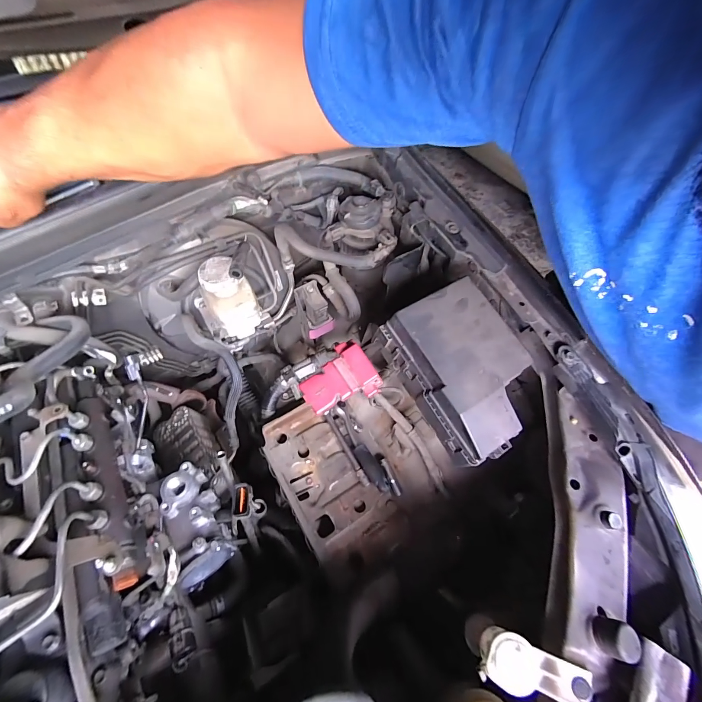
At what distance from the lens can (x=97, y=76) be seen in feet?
0.79

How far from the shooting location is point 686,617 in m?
0.32

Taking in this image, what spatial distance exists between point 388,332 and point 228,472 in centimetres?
30.8

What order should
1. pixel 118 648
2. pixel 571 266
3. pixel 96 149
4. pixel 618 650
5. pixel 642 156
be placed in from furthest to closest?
pixel 118 648
pixel 618 650
pixel 96 149
pixel 571 266
pixel 642 156

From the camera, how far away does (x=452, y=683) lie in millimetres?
371

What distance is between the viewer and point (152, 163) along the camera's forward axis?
27.6cm

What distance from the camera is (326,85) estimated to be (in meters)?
0.20

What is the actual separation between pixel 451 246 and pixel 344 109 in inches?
12.70

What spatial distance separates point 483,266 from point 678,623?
16.94 inches

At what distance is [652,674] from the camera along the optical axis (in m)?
0.29

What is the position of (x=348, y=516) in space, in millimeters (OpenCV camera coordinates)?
(-4, 272, 554)

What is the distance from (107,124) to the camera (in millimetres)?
248

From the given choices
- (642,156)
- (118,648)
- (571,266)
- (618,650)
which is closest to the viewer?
(642,156)

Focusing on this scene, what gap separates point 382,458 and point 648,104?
0.55 m

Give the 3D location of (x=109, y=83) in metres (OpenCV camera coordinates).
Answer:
(-0.168, -0.186, 0.235)

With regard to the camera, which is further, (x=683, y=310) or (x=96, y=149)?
(x=96, y=149)

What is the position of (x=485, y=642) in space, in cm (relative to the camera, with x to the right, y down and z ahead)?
(13.4, 29.0, 33.6)

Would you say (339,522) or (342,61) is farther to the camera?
(339,522)

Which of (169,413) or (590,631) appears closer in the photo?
(590,631)

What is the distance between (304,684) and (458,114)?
0.55m

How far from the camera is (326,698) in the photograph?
11.54 inches

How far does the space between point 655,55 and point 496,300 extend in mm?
398

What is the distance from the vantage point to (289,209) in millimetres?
622
